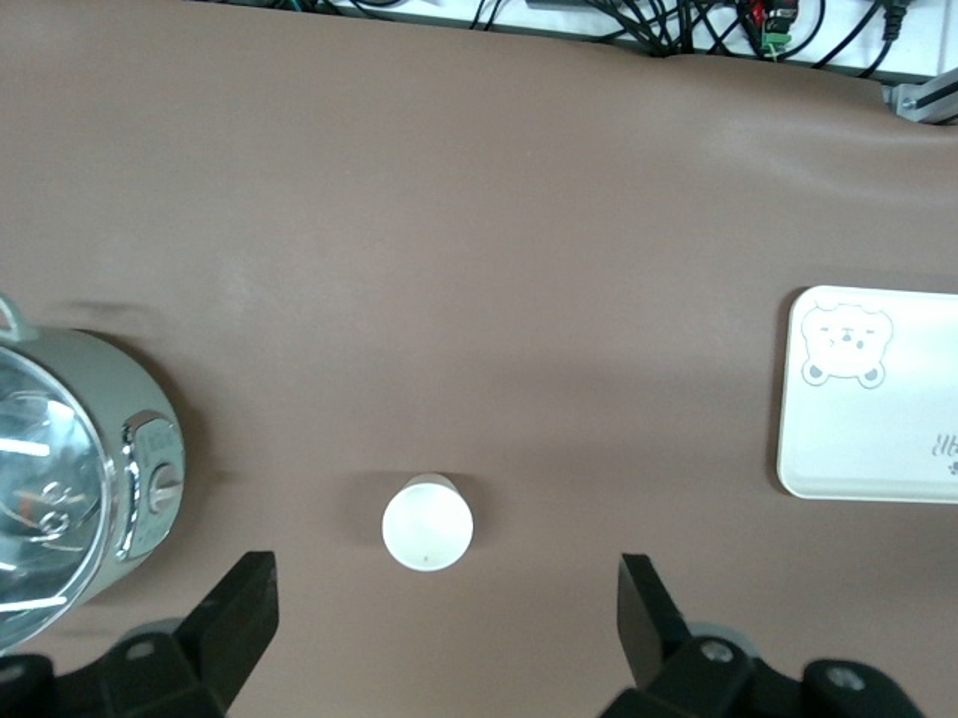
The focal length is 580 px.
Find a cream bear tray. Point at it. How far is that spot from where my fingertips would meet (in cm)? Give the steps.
Where the fingertips would meet: pixel (447, 584), depth ~ 16.4 cm
Cream bear tray: pixel (870, 403), depth ~ 60.8 cm
Ahead = object depth - fingertip depth = 60.8 - 16.4 = 44.4 cm
Right of the fingertips ~ 41.9 cm
Down from the fingertips ~ -2.3 cm
Straight-line distance = sqrt(ahead**2 + right**2 + down**2) = sqrt(44.4**2 + 41.9**2 + (-2.3)**2) = 61.1 cm
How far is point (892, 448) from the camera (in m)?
0.611
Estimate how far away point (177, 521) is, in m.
0.564
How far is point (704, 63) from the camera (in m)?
0.583
